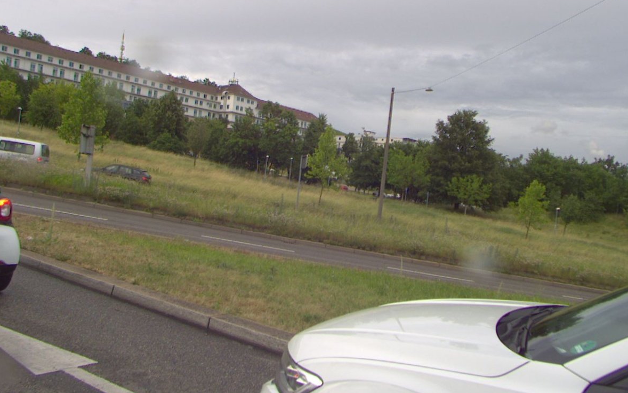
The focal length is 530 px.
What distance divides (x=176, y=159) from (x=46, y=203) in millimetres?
60682

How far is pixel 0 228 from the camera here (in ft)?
17.8

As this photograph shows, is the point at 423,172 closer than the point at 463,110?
Yes

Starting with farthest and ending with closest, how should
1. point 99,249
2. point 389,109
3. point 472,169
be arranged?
point 472,169
point 389,109
point 99,249

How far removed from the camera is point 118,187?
21.9 meters

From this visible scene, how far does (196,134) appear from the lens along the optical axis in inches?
2523

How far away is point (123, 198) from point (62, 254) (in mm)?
13267

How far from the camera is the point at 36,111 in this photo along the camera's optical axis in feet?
241

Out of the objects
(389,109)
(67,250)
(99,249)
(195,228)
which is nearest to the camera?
(67,250)

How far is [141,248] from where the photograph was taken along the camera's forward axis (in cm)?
1066

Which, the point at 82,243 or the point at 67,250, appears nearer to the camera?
the point at 67,250

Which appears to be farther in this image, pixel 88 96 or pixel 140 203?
pixel 88 96

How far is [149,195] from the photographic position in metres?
21.7

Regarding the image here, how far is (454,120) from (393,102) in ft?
123

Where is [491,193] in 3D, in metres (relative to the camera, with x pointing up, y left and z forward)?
(0.49, -24.82, 73.85)

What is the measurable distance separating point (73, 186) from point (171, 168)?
33780mm

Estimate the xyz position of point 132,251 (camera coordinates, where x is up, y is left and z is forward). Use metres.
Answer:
(-1.01, 3.46, 10.01)

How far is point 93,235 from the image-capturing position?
11.2m

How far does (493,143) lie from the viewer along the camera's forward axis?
7707 cm

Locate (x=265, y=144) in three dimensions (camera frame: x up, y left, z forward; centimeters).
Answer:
(747, 721, 7887)

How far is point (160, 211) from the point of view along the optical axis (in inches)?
811

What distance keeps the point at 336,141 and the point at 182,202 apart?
85.3ft

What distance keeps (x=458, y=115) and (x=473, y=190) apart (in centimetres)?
1105
